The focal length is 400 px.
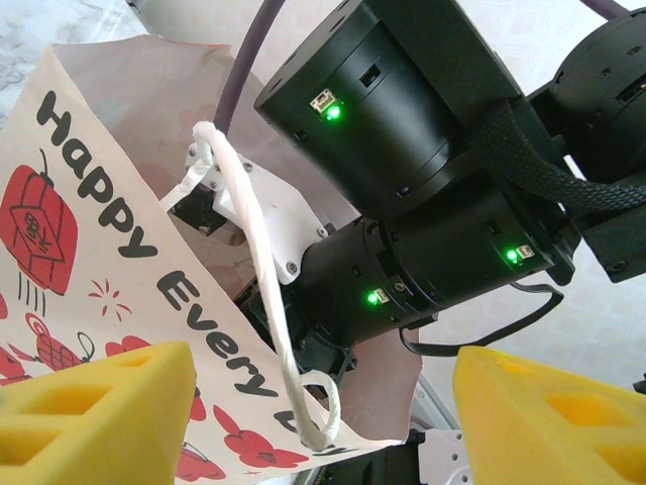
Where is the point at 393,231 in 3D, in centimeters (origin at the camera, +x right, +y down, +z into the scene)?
(2.9, -0.4, 15.9)

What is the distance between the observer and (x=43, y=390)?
2.67 inches

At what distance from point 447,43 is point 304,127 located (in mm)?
47

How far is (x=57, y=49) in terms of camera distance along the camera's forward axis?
0.450ft

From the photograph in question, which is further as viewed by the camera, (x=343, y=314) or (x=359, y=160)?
(x=343, y=314)

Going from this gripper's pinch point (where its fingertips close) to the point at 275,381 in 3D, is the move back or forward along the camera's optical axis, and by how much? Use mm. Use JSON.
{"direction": "forward", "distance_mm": 62}

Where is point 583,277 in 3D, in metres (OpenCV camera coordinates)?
(0.361, 0.050, 0.539)

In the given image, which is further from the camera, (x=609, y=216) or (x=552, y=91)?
(x=552, y=91)

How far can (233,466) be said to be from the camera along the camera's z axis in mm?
209

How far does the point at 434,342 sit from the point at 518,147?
627 mm

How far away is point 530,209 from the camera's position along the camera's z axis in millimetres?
133

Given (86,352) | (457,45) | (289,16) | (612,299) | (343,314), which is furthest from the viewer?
(289,16)

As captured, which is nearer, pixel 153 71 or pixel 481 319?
pixel 153 71

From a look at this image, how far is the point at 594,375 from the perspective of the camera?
0.58 m

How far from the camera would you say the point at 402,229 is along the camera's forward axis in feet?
0.51

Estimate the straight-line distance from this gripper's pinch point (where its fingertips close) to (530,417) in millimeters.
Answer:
46

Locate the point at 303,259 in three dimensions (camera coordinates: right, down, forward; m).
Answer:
(-0.009, 0.009, 0.197)

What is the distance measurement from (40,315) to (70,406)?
6.56 inches

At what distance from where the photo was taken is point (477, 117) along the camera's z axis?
0.12m

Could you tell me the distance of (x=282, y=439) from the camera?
178 mm

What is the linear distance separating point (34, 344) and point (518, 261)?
0.25 metres

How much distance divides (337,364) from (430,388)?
592 mm

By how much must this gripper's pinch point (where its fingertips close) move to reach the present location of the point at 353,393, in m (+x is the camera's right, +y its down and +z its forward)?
(0.018, 0.059, 0.133)

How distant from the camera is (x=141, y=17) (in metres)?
0.63

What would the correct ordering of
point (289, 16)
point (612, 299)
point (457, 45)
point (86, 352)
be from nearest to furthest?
point (457, 45) < point (86, 352) < point (612, 299) < point (289, 16)

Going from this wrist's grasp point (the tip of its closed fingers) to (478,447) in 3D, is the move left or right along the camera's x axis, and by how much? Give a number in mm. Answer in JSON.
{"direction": "right", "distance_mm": 32}

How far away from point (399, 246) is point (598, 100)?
8.0 cm
